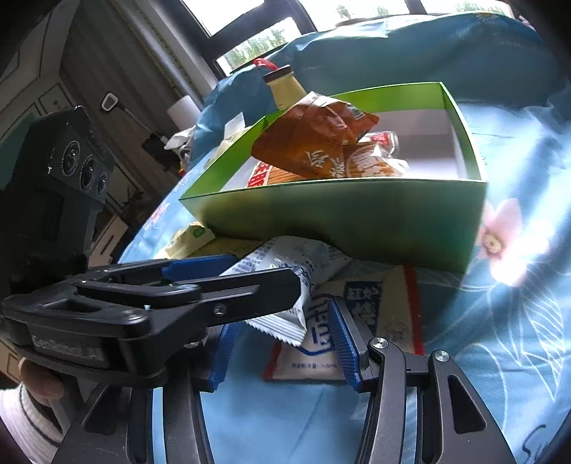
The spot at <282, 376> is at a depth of 0.115 meters.
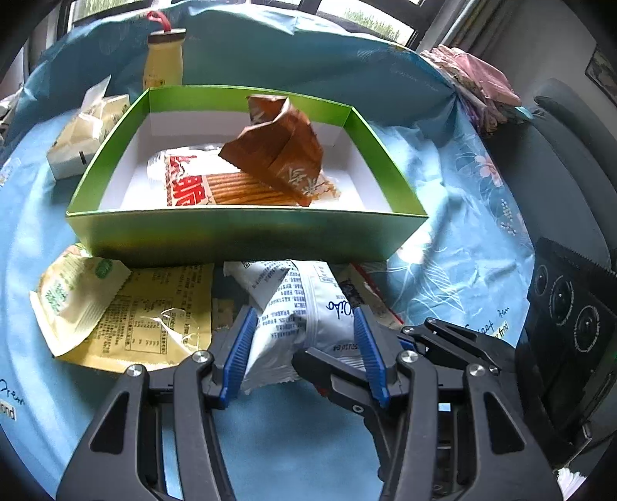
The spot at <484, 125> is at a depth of 0.531 meters.
